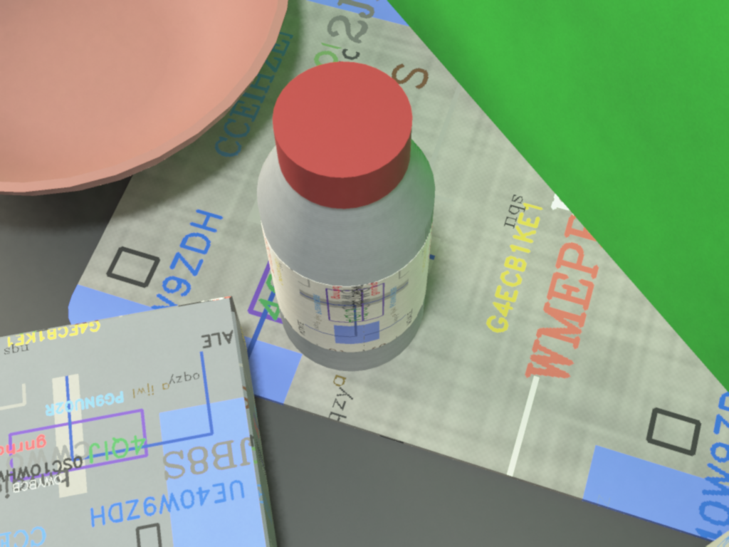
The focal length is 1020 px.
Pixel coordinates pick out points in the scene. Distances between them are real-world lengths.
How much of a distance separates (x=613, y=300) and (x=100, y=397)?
0.492 feet

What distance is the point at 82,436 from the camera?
0.25 meters

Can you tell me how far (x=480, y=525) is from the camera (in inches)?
10.89

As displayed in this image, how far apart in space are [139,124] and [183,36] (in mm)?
37

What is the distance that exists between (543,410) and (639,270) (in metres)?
0.05

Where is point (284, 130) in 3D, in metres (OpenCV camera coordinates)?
(-0.017, -0.030, 0.217)

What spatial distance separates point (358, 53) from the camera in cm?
34.6

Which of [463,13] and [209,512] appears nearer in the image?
[209,512]

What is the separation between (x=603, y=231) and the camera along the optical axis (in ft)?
1.00

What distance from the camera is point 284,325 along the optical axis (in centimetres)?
29.7

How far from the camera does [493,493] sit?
28.0 centimetres

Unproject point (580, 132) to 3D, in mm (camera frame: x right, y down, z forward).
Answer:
(61, -40, 287)

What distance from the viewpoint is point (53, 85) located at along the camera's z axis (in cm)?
33.6

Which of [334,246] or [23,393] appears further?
[23,393]

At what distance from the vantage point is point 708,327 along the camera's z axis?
28.1cm

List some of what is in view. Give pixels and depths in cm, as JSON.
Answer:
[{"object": "bottle", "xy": [347, 216], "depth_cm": 22.6}]

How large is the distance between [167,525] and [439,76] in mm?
175

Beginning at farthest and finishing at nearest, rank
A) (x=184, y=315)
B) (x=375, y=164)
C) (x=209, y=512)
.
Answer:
1. (x=184, y=315)
2. (x=209, y=512)
3. (x=375, y=164)
